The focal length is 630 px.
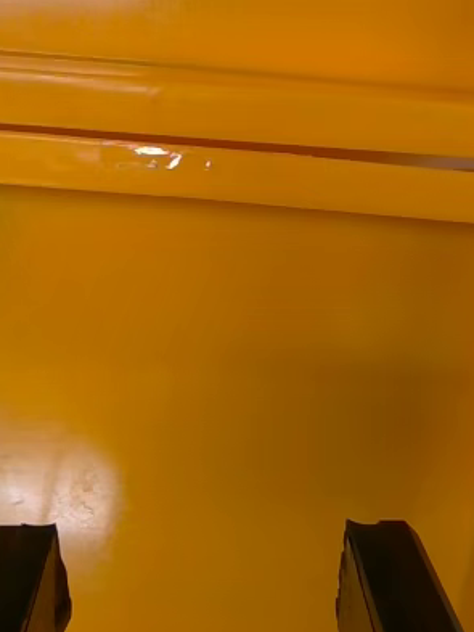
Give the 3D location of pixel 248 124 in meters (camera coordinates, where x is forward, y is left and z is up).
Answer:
(0.172, -0.003, 0.053)

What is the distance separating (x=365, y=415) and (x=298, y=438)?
0.031m

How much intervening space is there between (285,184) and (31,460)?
0.568 ft

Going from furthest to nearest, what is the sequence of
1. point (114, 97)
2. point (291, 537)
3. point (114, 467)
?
point (291, 537)
point (114, 467)
point (114, 97)

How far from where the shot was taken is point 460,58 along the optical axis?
0.231 m

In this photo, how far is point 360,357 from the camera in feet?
0.894

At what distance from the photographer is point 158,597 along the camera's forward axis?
308mm

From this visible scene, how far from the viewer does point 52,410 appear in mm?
268

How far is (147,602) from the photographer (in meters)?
0.309

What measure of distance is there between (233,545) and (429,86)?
21.6 cm

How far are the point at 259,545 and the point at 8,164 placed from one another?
210 mm

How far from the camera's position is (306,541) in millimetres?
304

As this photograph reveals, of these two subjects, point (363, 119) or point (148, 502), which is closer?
point (363, 119)

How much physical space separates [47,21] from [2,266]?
94 mm

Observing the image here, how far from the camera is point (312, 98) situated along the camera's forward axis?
171mm

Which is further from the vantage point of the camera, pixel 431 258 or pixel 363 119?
pixel 431 258

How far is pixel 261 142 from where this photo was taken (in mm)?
174

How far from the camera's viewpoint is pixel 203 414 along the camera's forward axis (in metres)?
0.275

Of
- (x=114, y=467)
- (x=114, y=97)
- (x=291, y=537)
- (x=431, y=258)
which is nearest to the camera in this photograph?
(x=114, y=97)

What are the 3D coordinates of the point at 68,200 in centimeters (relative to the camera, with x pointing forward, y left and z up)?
(23.7, 6.5, 4.4)

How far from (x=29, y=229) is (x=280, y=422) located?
5.22 inches

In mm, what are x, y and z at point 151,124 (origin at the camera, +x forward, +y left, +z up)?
(170, 24, 53)

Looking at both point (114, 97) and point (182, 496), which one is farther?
point (182, 496)
